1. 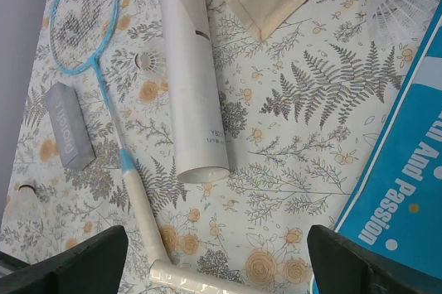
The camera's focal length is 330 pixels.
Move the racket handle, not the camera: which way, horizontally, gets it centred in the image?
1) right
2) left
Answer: 1
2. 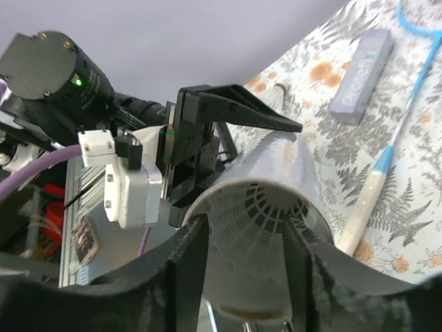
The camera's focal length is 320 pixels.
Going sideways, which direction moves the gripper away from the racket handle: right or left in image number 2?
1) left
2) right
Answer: 1
